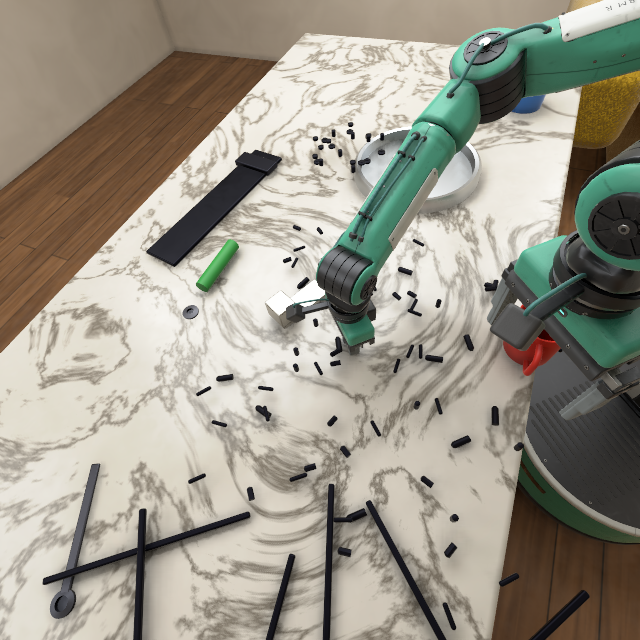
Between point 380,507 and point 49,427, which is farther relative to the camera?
point 49,427

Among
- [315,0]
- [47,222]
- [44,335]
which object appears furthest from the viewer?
[315,0]

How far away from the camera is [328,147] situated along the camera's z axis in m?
1.048

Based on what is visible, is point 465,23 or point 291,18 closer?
point 465,23

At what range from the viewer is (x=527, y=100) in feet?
3.561

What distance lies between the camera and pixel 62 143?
2.740 m

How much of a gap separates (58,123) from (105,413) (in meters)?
2.911

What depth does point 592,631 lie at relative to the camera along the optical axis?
41.73 inches

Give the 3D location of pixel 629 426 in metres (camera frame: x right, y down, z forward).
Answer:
(0.883, 0.304, 1.086)

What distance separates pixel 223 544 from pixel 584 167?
247.8 centimetres

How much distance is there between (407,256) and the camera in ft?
2.850

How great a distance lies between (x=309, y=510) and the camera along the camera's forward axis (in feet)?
1.984

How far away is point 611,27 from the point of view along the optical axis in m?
0.478

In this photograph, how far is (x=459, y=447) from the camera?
24.97 inches

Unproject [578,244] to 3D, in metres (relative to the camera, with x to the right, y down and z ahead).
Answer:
(0.176, -0.051, 0.259)

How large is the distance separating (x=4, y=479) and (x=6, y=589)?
17.9 cm

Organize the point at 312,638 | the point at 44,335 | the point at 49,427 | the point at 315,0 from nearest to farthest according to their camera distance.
the point at 312,638, the point at 49,427, the point at 44,335, the point at 315,0

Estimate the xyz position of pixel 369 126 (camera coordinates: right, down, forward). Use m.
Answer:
(0.151, -0.590, 1.162)

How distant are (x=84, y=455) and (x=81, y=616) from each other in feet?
0.796

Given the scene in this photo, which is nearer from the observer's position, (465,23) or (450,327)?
(450,327)

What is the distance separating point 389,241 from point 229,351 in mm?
407

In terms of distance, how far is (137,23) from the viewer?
118.98 inches

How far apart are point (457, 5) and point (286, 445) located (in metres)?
2.892
